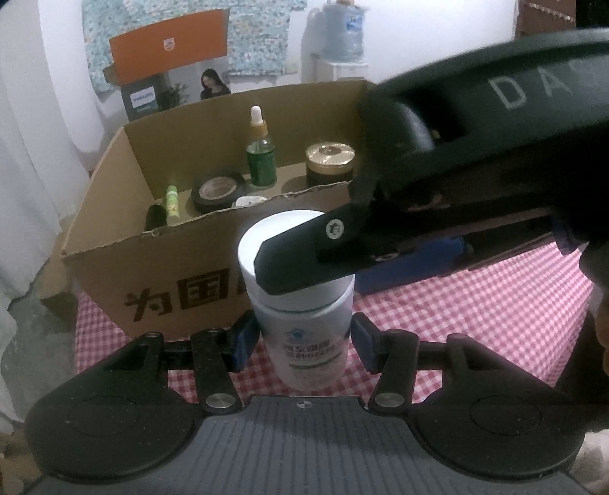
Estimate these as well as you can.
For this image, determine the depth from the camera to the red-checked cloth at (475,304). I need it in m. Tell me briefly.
0.219 metres from the camera.
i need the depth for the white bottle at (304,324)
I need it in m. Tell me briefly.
The camera is 0.101 metres from the white bottle at (304,324).
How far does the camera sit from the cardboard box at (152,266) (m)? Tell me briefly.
Close to 0.144 metres.
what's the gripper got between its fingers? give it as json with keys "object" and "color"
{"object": "bottle", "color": "white"}
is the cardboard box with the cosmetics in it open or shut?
open at the top
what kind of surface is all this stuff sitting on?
it's on a table covered with a red and white checked cloth.
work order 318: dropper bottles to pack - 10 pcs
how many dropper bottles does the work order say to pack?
10 pcs
